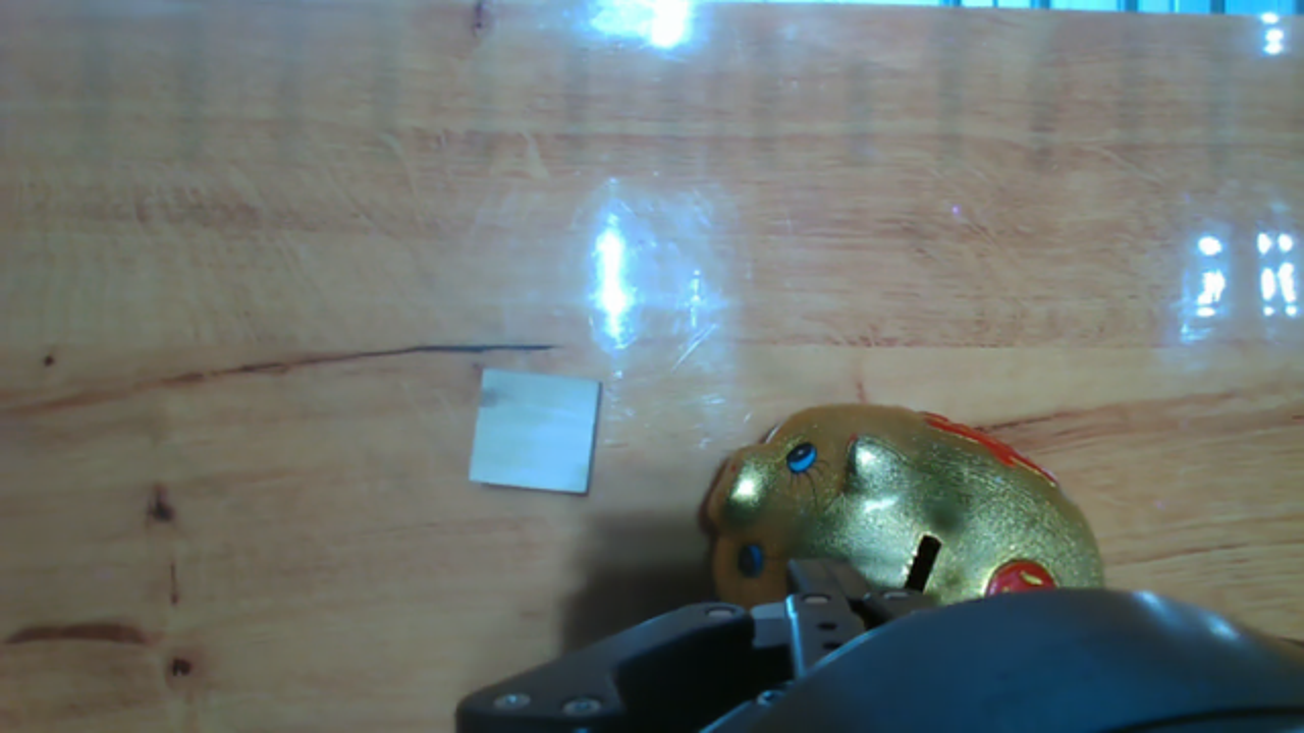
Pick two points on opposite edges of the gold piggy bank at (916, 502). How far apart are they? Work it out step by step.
Physical span ≈ 14.0 cm
Opposite edges: (705, 507), (1066, 500)
Span in pixels = √((1066 - 705)² + (507 - 500)²) = 361 px
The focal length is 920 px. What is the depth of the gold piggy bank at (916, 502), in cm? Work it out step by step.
Distance = focal length · physical span / span in pixels = 920 · 14.0 / 361 = 35.7 cm
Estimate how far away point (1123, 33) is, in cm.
45.8
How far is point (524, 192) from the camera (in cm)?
44.4
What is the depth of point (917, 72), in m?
0.453
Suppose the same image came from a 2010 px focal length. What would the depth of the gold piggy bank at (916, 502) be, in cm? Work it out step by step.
Distance = focal length · physical span / span in pixels = 2010 · 14.0 / 361 = 78.0 cm
